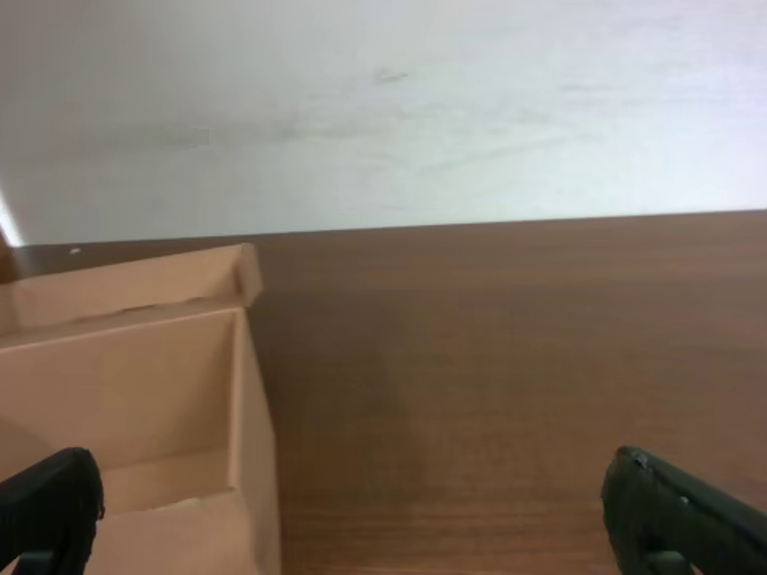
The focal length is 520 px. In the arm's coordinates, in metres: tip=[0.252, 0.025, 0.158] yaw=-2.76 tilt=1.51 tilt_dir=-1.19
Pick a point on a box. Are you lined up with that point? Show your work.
Box: pixel (95, 358)
Where the gripper would land, going straight down: below the picture
Gap right in the picture ~ -0.160 m
Gap up in the picture ~ 0.172 m
Picture right, in the arm's axes = (cos(yaw), sin(yaw)) = (cos(-2.76), sin(-2.76)) = (-0.928, -0.372)
Picture up, in the arm's axes = (-sin(yaw), cos(yaw)) = (0.372, -0.928)
Move = gap right * picture right + gap up * picture up = -0.160 * (-0.928, -0.372) + 0.172 * (0.372, -0.928) = (0.212, -0.100) m
New position = tip + move = (0.252, 0.025) + (0.212, -0.100) = (0.464, -0.075) m
Distance to move = sqrt(0.212**2 + (-0.100)**2) = 0.234 m
Lined up (within 0.02 m)? 0.234 >= 0.02, so no
